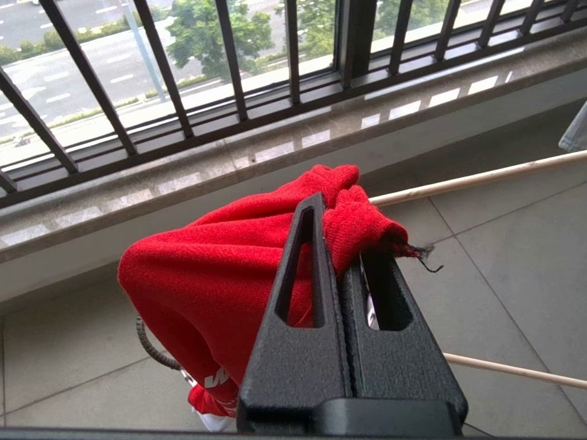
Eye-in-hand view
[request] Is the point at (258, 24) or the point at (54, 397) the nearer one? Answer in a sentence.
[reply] Between the point at (258, 24) and the point at (54, 397), the one closer to the camera is the point at (258, 24).
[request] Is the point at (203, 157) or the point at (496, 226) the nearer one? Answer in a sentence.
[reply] Between the point at (203, 157) and the point at (496, 226), the one closer to the camera is the point at (203, 157).
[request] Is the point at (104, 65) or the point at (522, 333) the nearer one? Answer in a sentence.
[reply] Between the point at (104, 65) and the point at (522, 333), the one closer to the camera is the point at (104, 65).
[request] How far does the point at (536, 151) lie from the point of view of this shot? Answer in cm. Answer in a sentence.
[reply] The distance from the camera to the point at (536, 151) is 127.8 cm.
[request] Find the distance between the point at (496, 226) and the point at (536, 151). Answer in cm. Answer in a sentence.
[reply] The 3D distance between the point at (496, 226) and the point at (536, 151) comes to 33.4 cm.
